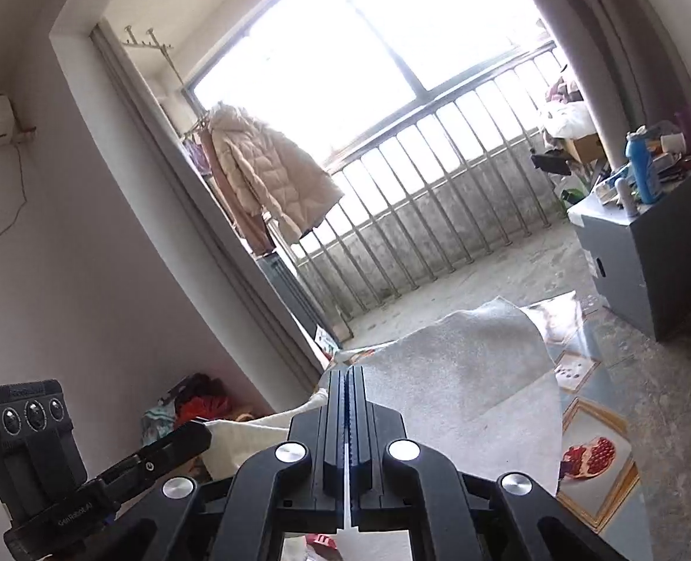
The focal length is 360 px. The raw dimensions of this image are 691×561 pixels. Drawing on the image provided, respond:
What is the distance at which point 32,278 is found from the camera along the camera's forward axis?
131.4 cm

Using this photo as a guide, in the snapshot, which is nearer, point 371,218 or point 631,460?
point 631,460

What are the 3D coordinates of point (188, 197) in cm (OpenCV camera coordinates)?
(-71.0, -38.0, 151.1)

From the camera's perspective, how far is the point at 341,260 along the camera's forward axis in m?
2.77

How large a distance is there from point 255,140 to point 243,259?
983 mm

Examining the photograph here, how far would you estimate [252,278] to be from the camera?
5.147ft

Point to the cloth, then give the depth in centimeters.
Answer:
(252,434), 18.9 centimeters

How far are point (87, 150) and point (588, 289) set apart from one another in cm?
222.0

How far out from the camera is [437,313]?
6.708 feet

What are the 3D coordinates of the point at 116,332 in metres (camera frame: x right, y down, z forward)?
(-1.056, 0.232, 1.424)

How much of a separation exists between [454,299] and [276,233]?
1173 mm

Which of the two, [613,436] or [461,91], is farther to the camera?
[461,91]

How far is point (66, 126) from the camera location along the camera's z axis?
3.827 ft

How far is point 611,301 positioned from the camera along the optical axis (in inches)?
40.82

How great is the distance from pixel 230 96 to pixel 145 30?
94.1 centimetres

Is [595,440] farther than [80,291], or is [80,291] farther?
[80,291]

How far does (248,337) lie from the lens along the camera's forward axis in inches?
61.36

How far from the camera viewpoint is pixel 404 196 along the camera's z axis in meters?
2.42

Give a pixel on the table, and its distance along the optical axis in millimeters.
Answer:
[600, 470], 261 millimeters
